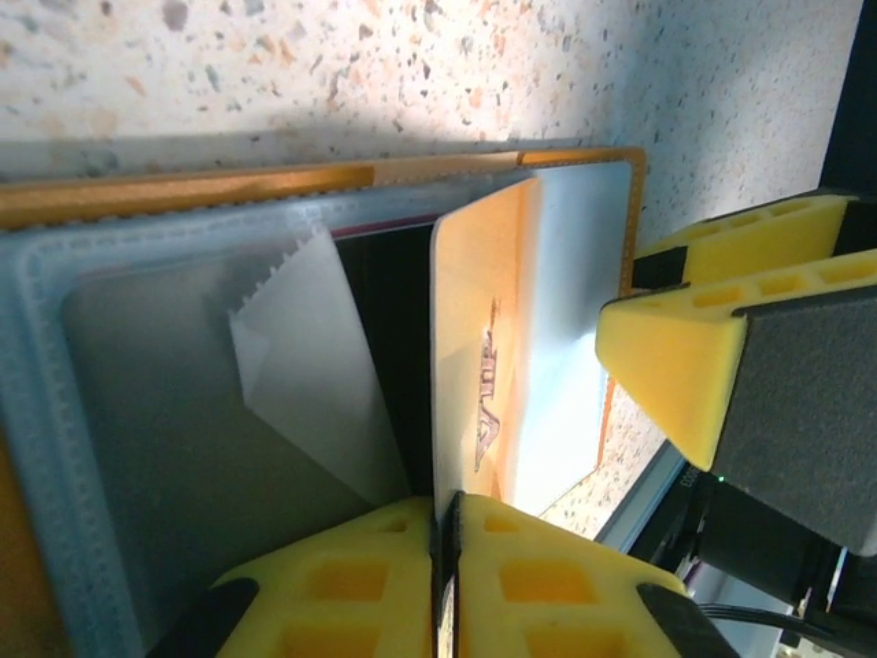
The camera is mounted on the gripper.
side offset the beige card (centimetres; use signs: + is right) = +0.6
axial distance tip to the beige card (centimetres) = 2.1
